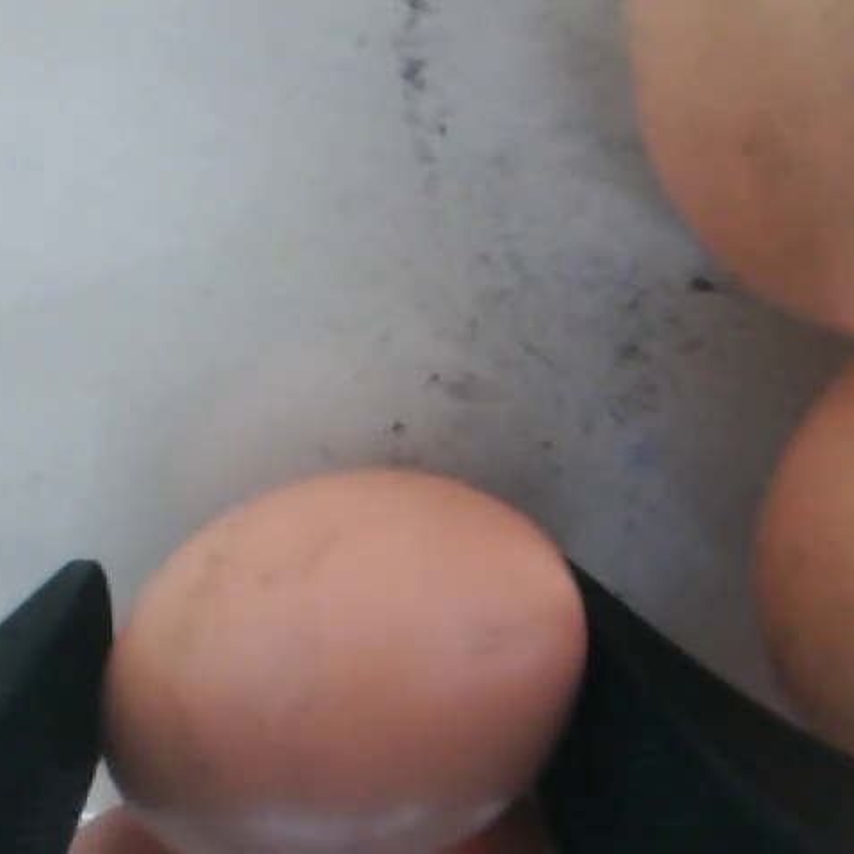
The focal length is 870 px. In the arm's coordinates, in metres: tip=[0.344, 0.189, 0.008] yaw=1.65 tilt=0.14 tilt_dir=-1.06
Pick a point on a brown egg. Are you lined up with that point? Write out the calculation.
Brown egg: pixel (342, 675)
Spot straight below the gripper: (322, 621)
Error right in the image ~ 0.005 m
Error up in the image ~ 0.017 m (measured in the arm's xy plane; from this camera angle, the point appears below the landing spot)
Image right, in the arm's axes = (cos(yaw), sin(yaw)) = (cos(1.65), sin(1.65)) = (-0.079, 0.997)
Image up, in the arm's axes = (-sin(yaw), cos(yaw)) = (-0.997, -0.079)
Move = error right * image right + error up * image up = 0.005 * (-0.079, 0.997) + 0.017 * (-0.997, -0.079) = (-0.017, 0.004) m
Target = tip + move = (0.344, 0.189) + (-0.017, 0.004) = (0.327, 0.193) m
Length of the move = sqrt((-0.017)**2 + 0.004**2) = 0.017 m
Lined up (within 0.02 m)? 0.017 < 0.02, so yes
